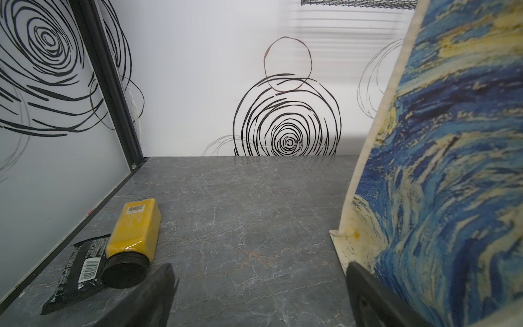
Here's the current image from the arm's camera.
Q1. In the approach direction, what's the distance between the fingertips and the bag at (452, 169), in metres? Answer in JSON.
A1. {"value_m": 0.043}

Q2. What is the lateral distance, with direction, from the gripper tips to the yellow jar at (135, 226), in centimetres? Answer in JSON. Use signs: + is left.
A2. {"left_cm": 15.9}

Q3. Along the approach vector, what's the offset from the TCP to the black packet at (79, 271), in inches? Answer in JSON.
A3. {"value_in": 2.8}

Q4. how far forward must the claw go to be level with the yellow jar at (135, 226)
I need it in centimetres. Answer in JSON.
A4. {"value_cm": 11.3}

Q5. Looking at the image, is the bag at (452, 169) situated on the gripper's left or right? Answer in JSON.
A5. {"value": "right"}

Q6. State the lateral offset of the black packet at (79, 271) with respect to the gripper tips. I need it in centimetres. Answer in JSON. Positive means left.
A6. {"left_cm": 20.5}

